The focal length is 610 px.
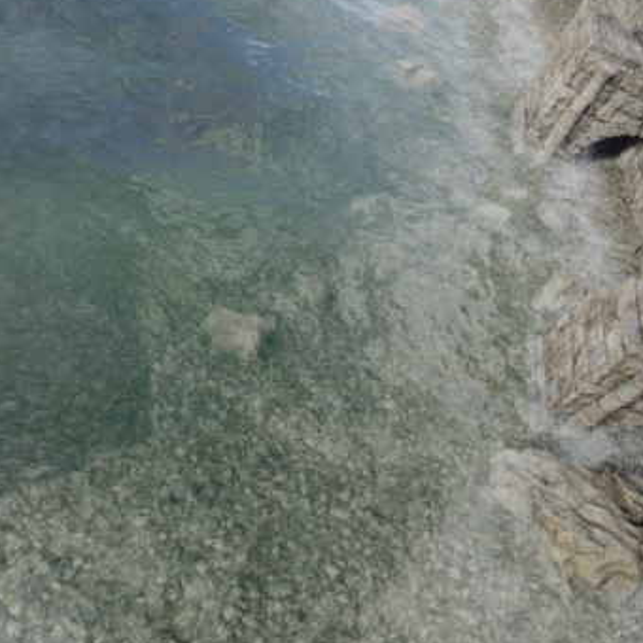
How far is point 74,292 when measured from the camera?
12.7 m

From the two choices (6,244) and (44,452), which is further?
(6,244)

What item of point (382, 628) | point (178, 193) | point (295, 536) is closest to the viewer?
point (382, 628)

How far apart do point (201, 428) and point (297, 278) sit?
4.39 meters

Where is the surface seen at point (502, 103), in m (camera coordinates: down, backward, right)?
(-6.87, -19.73, 5.90)

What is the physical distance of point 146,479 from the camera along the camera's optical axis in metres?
10.5

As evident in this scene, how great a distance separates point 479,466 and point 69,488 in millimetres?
7364

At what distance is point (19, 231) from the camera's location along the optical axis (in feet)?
43.7

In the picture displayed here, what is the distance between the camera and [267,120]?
57.5 ft

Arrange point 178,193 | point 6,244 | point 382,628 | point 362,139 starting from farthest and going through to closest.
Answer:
1. point 362,139
2. point 178,193
3. point 6,244
4. point 382,628

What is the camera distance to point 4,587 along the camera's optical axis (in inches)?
356

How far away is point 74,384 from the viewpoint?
11.4 m

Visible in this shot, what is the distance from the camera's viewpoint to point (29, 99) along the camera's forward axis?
51.9 feet

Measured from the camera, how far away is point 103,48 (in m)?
17.6

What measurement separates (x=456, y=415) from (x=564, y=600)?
4.20 meters

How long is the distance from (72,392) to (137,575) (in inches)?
138

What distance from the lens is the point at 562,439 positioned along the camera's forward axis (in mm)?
12192

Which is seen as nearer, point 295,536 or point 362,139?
point 295,536

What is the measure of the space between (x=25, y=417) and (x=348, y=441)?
5517mm

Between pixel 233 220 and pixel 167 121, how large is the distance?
3515mm

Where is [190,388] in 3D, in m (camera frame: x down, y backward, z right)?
(1.35, -11.84, -2.40)

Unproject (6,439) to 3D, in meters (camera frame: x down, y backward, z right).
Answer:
(2.00, -10.45, -4.98)

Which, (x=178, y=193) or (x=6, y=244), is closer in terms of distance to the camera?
(x=6, y=244)
